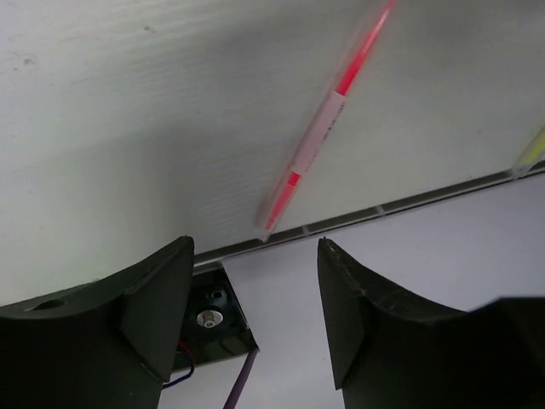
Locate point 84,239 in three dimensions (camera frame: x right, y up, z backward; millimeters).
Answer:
(-111, -19, -203)

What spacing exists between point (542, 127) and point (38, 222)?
1.025ft

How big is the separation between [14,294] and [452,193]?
1.000 feet

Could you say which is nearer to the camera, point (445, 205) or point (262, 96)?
point (262, 96)

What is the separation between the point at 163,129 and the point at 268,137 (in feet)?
0.181

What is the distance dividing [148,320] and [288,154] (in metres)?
0.124

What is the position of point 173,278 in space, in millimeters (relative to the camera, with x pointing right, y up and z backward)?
(-33, -25, -117)

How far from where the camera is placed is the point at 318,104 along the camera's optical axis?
17.6cm

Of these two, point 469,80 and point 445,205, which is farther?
point 445,205

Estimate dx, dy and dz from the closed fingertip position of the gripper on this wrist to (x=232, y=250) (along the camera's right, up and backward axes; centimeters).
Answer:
(-1.8, -1.3, -8.0)

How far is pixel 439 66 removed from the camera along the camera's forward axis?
0.571 feet

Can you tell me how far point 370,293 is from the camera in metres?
0.083

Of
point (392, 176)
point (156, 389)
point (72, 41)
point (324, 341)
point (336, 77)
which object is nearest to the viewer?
point (156, 389)

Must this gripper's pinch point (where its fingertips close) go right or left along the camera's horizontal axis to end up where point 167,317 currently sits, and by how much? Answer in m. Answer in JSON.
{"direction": "left", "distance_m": 0.028}

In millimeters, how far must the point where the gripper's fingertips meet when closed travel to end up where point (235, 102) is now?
73

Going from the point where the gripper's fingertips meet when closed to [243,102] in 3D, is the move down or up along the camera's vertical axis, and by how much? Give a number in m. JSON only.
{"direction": "up", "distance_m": 0.070}

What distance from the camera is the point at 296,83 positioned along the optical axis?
0.168m

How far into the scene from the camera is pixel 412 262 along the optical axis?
0.260 m

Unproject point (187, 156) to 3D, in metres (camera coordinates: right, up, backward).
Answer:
(-0.043, 0.028, -0.182)

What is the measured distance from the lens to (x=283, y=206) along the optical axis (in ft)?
0.681

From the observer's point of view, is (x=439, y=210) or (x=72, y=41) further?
(x=439, y=210)

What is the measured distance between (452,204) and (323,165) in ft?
0.338

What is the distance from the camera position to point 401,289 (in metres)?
0.088

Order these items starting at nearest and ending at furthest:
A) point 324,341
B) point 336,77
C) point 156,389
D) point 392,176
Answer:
point 156,389
point 336,77
point 392,176
point 324,341

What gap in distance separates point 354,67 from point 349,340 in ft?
0.432

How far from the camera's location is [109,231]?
203 mm

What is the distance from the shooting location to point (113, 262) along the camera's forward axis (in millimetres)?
218
